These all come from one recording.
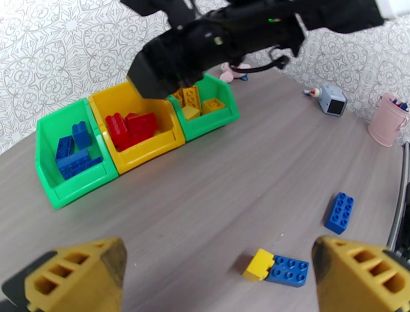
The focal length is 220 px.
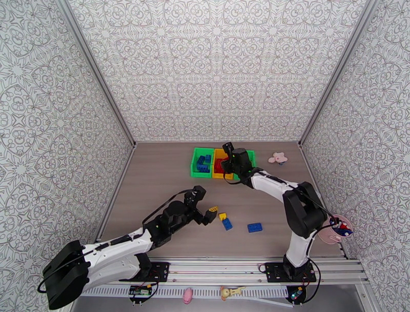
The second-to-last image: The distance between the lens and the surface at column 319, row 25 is 131 millimeters.
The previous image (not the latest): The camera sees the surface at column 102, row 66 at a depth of 482 millimeters.
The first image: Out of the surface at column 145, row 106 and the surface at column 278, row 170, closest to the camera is the surface at column 278, row 170.
